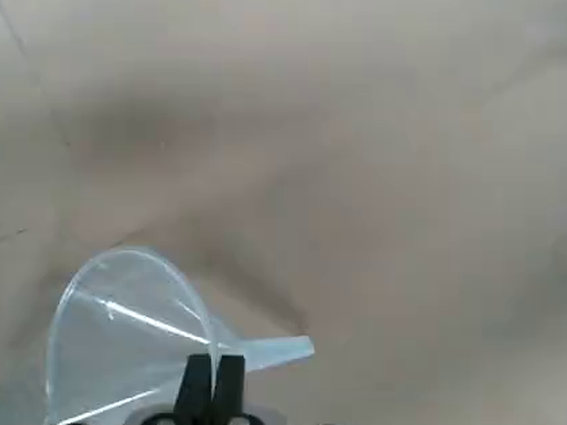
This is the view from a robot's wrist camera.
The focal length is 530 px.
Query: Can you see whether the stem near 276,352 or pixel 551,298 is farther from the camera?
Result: pixel 551,298
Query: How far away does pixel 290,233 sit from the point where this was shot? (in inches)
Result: around 10 inches
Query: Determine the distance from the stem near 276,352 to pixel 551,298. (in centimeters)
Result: around 21 centimeters
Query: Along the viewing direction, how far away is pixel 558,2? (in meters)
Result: around 0.28 meters
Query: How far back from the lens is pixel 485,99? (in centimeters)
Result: around 28 centimeters
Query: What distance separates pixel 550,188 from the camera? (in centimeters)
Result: around 32 centimeters
